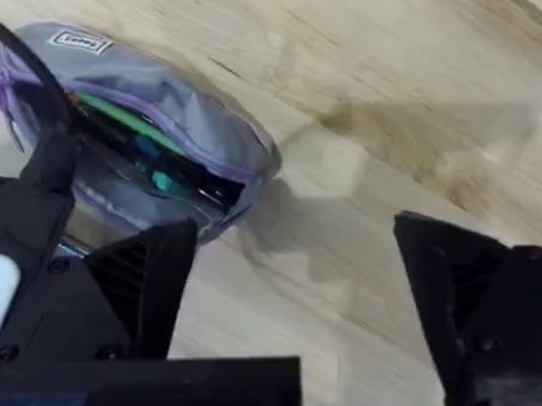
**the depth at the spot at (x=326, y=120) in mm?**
364 millimeters

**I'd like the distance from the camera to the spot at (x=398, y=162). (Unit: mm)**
362 millimeters

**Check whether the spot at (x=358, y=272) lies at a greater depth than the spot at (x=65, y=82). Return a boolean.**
true

